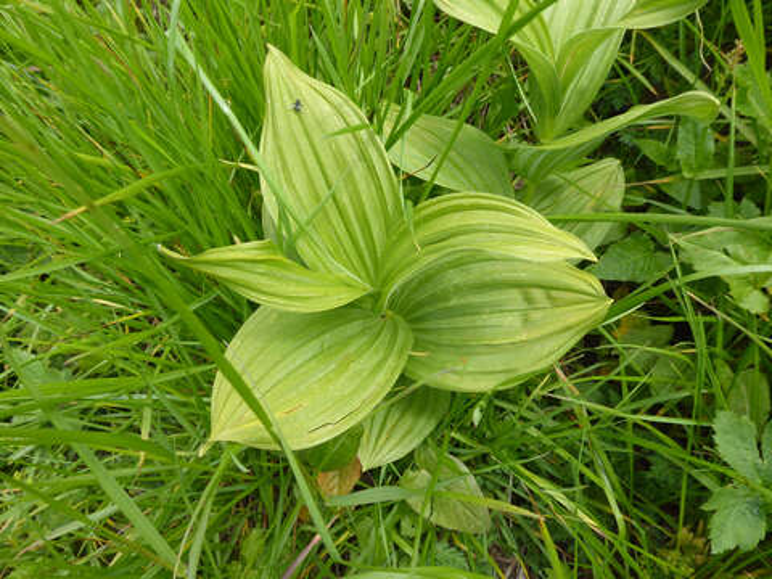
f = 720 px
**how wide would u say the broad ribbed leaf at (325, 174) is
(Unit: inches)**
3.3 in.

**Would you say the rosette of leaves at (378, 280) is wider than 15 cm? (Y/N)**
Y.

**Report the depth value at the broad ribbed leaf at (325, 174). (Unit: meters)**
0.467 m.

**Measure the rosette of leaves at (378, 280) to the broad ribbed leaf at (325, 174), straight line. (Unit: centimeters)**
7.7 cm.

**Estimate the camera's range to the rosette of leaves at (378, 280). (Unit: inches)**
18.6 in.

